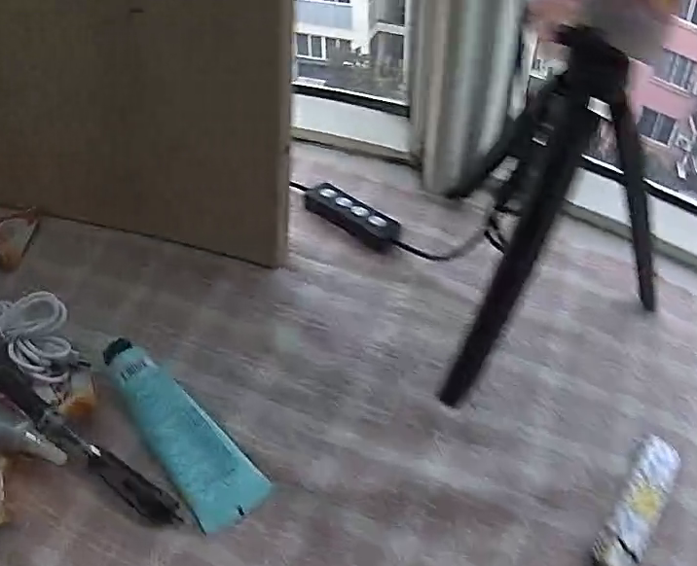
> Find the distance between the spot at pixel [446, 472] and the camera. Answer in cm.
27.1
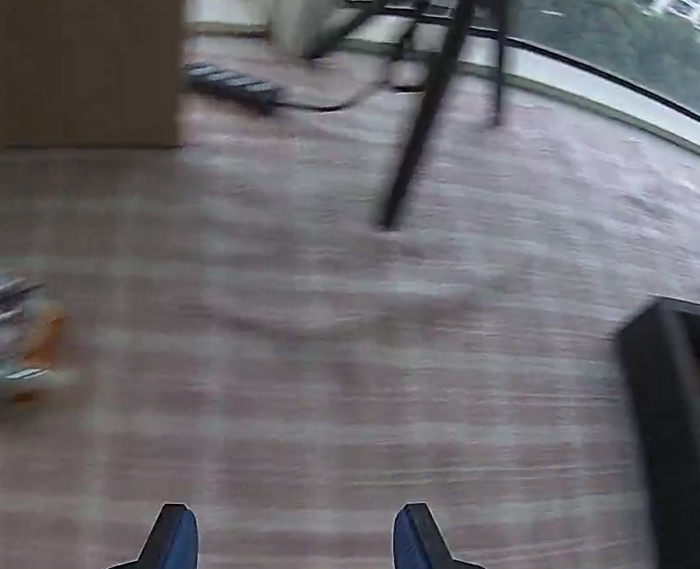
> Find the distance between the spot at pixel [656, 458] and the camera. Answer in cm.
26.1
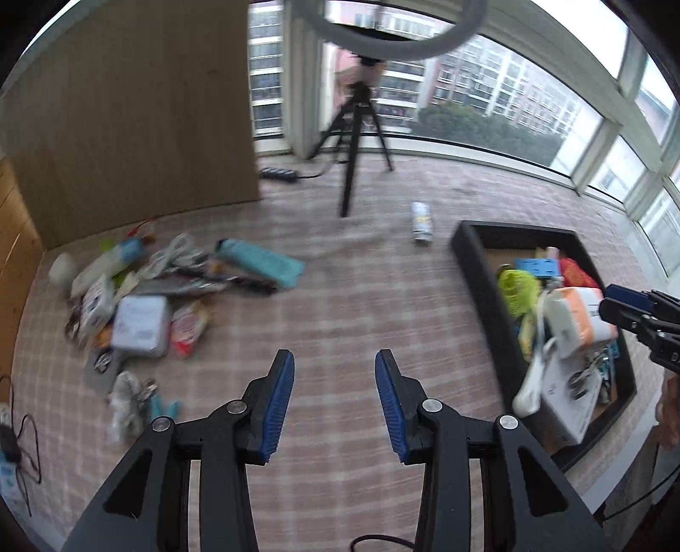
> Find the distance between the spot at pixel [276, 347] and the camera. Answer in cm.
25.7
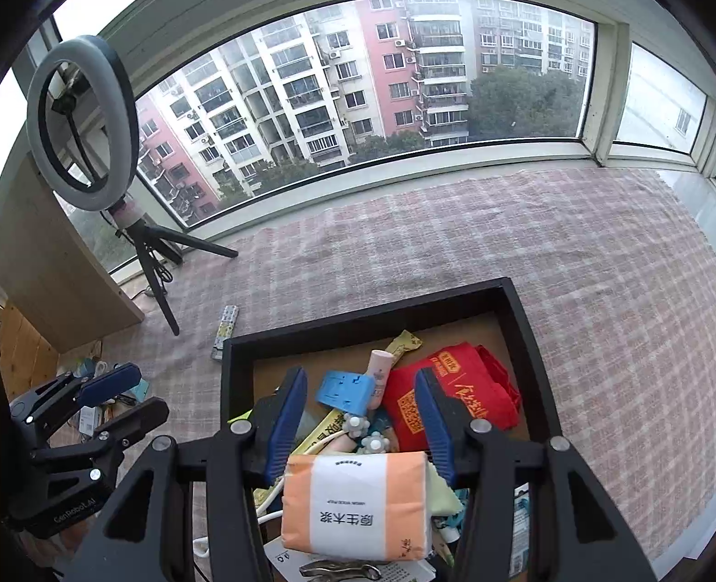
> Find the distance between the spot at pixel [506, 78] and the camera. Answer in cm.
30.6
